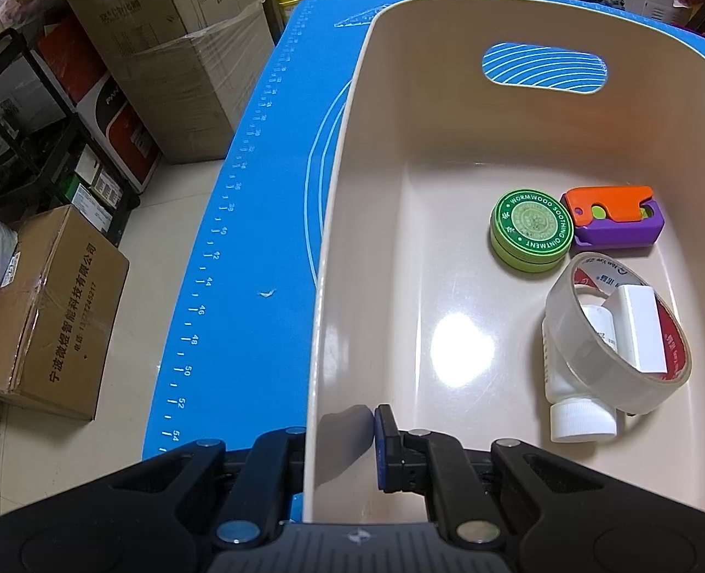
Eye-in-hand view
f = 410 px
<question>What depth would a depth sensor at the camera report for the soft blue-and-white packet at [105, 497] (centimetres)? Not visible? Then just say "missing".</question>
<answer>missing</answer>
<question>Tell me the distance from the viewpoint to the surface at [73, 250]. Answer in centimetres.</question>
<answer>67.7 centimetres.</answer>
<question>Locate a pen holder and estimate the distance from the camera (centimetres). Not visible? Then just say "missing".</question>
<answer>missing</answer>
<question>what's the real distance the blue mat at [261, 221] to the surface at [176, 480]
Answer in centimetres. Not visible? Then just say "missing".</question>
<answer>21.2 centimetres.</answer>
